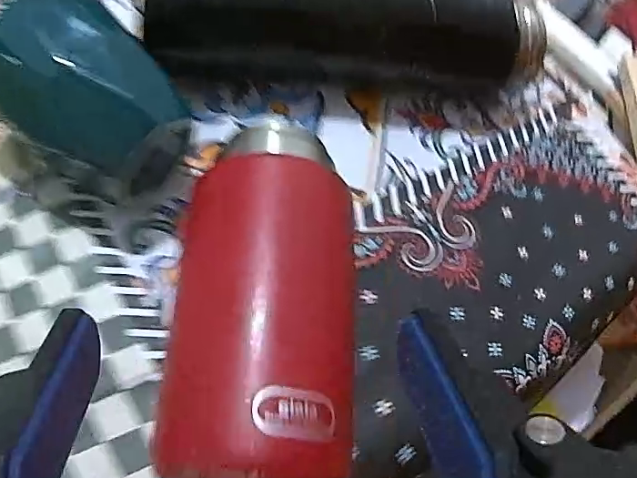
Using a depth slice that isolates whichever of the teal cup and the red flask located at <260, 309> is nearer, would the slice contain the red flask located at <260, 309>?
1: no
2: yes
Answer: 2: yes
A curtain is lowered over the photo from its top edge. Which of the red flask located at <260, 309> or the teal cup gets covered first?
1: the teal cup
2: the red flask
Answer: 1: the teal cup
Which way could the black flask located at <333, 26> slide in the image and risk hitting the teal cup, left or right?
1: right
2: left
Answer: 2: left
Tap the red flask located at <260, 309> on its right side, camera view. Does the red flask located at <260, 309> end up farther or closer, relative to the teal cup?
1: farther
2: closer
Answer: 2: closer
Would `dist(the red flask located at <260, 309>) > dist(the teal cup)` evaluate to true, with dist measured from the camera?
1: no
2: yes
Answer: 1: no
